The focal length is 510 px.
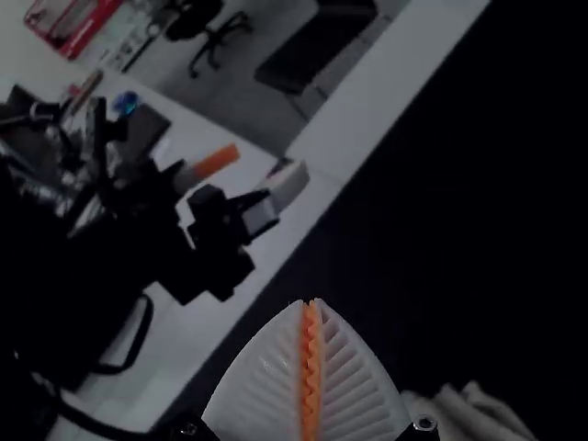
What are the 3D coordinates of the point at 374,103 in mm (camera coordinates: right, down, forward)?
(107, -183, 712)

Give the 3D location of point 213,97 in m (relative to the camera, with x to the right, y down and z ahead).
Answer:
(-0.600, -0.910, 3.364)

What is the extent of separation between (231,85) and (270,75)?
1623 mm

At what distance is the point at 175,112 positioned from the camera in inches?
52.98

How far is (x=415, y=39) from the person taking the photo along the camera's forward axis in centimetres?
72.8

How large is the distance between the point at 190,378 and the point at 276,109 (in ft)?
7.483

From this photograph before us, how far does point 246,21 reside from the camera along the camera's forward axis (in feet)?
12.191

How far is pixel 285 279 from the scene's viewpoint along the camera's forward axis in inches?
24.21

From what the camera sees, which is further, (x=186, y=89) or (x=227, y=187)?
(x=186, y=89)

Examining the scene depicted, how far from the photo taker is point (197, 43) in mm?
4153

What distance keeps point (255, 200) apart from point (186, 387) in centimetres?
43.1

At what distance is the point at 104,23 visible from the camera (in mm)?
4134

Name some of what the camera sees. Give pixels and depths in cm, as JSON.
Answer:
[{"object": "towel", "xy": [465, 415], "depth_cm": 34.6}]

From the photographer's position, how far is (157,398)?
0.672 meters

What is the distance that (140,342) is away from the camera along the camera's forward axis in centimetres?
78.2

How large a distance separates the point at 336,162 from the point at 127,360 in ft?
1.538

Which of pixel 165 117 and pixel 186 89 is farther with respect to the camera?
pixel 186 89

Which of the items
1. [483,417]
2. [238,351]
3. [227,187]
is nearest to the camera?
[483,417]
